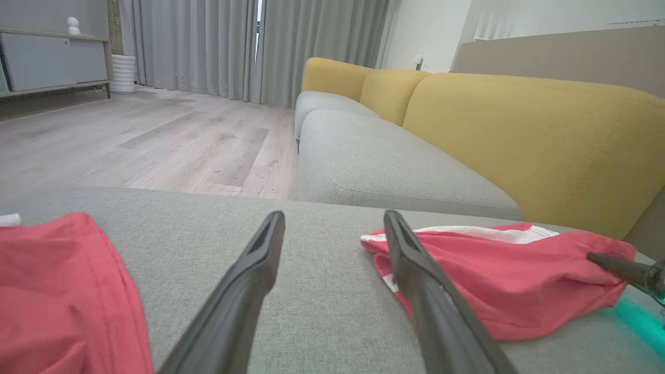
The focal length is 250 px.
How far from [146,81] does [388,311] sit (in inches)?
155.68

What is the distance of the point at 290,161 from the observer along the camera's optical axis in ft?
5.202

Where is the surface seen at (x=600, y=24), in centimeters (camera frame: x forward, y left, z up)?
(101.5, -116.3, 75.8)

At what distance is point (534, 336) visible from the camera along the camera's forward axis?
0.210 m

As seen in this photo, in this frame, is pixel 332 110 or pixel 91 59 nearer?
pixel 332 110

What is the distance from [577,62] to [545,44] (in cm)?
19.9

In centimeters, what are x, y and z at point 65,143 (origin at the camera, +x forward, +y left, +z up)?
(124.3, 137.5, 28.8)

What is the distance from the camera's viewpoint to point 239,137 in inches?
71.79

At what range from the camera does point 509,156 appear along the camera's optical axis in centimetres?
77.6

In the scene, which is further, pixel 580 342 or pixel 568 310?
pixel 568 310

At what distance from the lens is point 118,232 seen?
0.240 m

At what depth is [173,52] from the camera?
294.5cm

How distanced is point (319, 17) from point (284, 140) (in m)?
2.012

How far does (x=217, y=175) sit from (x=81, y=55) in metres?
1.709

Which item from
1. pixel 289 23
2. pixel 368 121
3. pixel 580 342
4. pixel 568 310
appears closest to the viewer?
pixel 580 342

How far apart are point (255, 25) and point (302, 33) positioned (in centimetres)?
55.1

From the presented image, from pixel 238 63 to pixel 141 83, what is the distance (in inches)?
47.45

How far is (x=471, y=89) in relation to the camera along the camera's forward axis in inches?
40.26

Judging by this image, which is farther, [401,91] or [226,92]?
[226,92]

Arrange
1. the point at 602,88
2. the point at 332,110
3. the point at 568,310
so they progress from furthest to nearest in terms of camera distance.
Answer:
1. the point at 332,110
2. the point at 602,88
3. the point at 568,310

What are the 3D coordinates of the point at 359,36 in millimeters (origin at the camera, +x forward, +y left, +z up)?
(3125, -332, 2028)

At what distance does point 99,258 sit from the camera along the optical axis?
0.659ft

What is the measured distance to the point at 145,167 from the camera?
3.817ft
